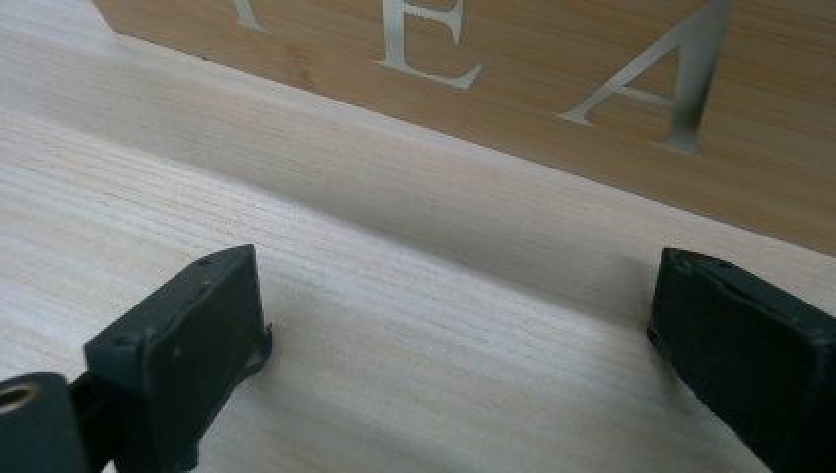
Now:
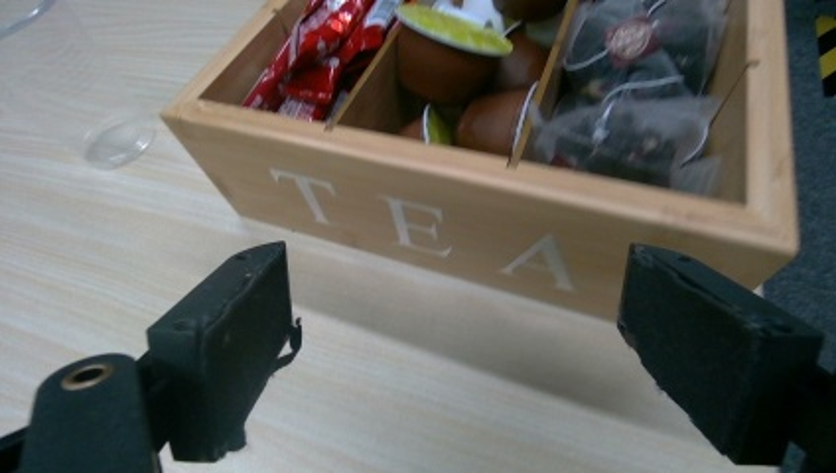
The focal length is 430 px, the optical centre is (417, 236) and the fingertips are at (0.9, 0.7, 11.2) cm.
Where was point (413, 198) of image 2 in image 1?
out of view
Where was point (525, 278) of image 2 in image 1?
[608, 131]
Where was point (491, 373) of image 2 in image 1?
[530, 293]
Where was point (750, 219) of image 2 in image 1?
out of view
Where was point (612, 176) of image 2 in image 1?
out of view
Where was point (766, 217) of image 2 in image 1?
out of view
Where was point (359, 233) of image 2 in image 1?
[315, 47]
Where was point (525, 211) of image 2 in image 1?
out of view
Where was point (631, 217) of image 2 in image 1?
out of view
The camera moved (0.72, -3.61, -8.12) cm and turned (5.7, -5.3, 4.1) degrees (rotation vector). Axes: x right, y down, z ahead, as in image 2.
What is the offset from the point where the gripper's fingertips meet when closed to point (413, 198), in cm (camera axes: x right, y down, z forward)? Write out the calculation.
Match in image 1: out of view, so can't triangulate
Depth ≈ 16.2 cm
Right of the camera = (x - centre x) * depth / focal length = (413 - 417) * 16.2 / 430 = -0.2 cm
Down from the camera = (y - centre y) * depth / focal length = (198 - 236) * 16.2 / 430 = -1.4 cm
Offset = (right, down, depth) - fingertips = (-0.2, -1.4, 16.2) - (0.9, 0.7, 11.2) = (-1.1, -2.1, 5.0) cm
Between the fingers? no
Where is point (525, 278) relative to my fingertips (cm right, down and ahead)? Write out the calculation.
Match in image 1: (608, 131)
Lens distortion: small
Corrected for the turn = (608, 131) rotated by (-5.7, 5.3, -4.1) degrees = (646, 157)
Disparity in x = 646 - 525 = 121 px
Pixels from centre = 646 - 417 = 229 px
Depth = (focal length * move right - pixels from centre * move ahead) / disparity = (430 * 0.72 - 229 * (-8.12)) / 121 = (309.6 - (-1859.48)) / 121 = 2169.08 / 121 = 17.9 cm
Right of the camera = (x - centre x) * depth / focal length = (525 - 417) * 17.9 / 430 = 4.5 cm
Down from the camera = (y - centre y) * depth / focal length = (278 - 236) * 17.9 / 430 = 1.7 cm
Offset = (right, down, depth) - fingertips = (4.5, 1.7, 17.9) - (0.9, 0.7, 11.2) = (3.6, 1.0, 6.7) cm
Between the fingers? no
